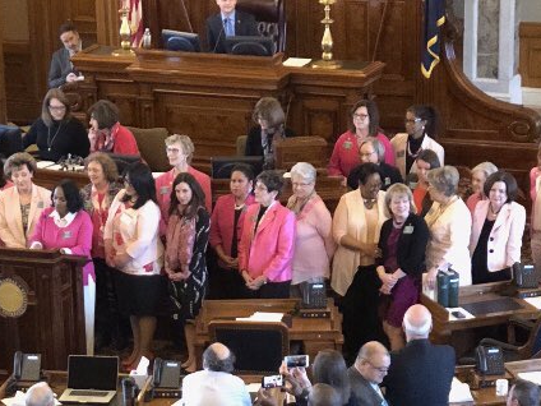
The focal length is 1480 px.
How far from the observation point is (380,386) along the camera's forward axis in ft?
26.1

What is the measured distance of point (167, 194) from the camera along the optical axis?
1033 cm

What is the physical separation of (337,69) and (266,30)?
143cm

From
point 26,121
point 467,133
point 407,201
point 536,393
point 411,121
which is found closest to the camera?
point 536,393

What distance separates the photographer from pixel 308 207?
9.85m

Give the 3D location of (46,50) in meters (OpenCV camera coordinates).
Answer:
(-2.51, -1.71, 16.49)

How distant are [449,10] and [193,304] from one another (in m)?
4.81

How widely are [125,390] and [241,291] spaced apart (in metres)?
2.21

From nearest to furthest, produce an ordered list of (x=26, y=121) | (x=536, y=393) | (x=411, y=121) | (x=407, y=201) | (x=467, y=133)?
(x=536, y=393)
(x=407, y=201)
(x=411, y=121)
(x=467, y=133)
(x=26, y=121)

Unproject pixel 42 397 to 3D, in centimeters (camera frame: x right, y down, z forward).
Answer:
(-115, 98, 745)

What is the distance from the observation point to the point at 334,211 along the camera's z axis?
10.4 meters

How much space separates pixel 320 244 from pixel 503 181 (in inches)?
49.7

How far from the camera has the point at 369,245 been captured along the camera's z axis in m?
9.79

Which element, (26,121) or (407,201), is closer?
(407,201)

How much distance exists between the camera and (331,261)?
33.2 feet

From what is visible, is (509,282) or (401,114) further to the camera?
(401,114)

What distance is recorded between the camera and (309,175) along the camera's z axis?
9745mm

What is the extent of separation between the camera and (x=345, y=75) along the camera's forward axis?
1225 cm

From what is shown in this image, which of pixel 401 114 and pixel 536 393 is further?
pixel 401 114

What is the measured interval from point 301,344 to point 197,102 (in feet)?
13.4

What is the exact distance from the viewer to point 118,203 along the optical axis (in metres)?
9.84

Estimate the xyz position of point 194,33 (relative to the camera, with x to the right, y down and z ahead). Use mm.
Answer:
(-697, -1553, 13584)

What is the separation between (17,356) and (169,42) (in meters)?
4.77
